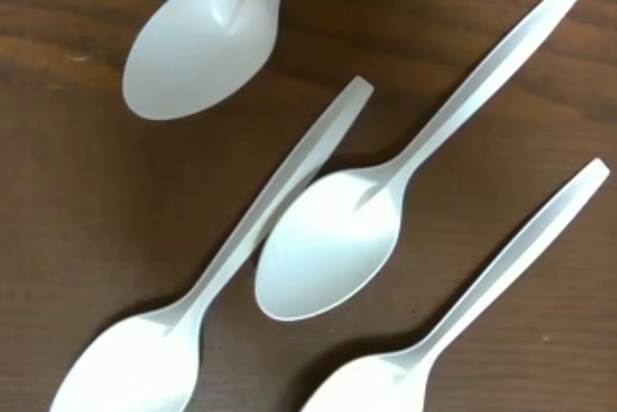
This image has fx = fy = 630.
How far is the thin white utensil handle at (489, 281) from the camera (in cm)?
24.0
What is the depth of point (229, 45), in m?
0.209
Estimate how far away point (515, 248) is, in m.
0.232
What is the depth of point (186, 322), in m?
0.207
